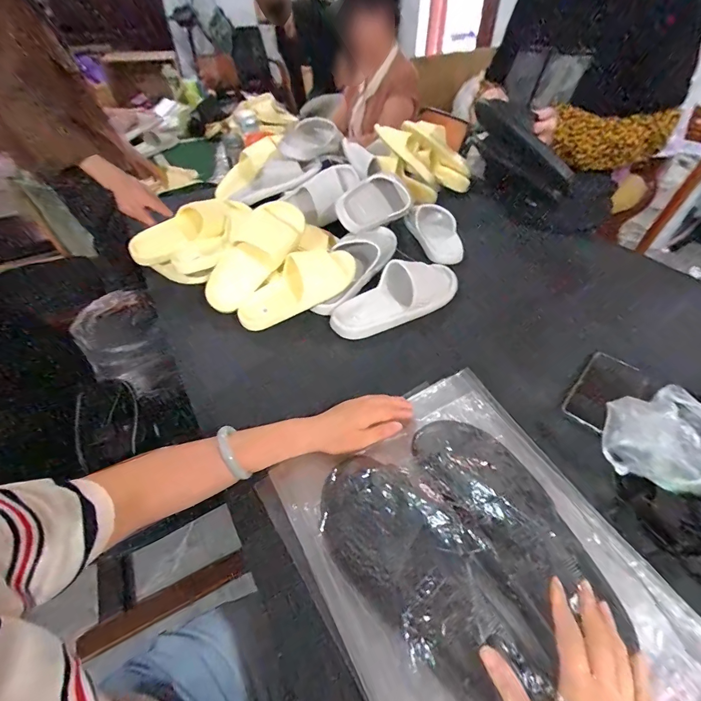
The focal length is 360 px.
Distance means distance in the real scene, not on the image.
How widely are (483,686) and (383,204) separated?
83.0 centimetres

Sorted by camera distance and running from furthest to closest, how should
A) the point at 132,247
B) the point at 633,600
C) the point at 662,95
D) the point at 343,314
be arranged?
the point at 662,95 > the point at 132,247 > the point at 343,314 > the point at 633,600

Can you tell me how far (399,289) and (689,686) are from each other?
0.583m

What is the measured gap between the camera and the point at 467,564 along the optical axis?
0.357 meters

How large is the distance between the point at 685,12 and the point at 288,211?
36.76 inches

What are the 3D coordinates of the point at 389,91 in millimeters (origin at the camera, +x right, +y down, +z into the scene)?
(182, -1214, 1681)

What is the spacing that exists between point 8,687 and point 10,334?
0.709 metres

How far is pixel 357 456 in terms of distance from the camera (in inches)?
17.76

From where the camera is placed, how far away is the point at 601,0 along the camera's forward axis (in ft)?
2.555

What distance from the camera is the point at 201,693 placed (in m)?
0.427

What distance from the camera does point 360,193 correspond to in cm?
78.2

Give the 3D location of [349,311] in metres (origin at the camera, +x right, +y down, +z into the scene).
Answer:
(-0.001, -0.072, 0.662)

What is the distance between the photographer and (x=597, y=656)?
0.289 meters

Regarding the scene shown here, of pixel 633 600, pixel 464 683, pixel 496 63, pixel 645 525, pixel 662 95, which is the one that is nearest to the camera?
pixel 464 683

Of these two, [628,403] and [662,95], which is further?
[662,95]

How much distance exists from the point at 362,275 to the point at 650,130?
2.386 ft

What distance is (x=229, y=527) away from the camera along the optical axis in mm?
1117

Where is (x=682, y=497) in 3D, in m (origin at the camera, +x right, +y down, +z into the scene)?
(0.377, 0.167, 0.408)

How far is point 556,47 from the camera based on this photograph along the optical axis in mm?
853

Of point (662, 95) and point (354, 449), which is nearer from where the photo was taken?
point (354, 449)

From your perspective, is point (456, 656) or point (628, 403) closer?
point (456, 656)

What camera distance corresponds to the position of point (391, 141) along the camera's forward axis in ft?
3.378

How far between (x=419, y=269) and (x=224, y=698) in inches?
27.62
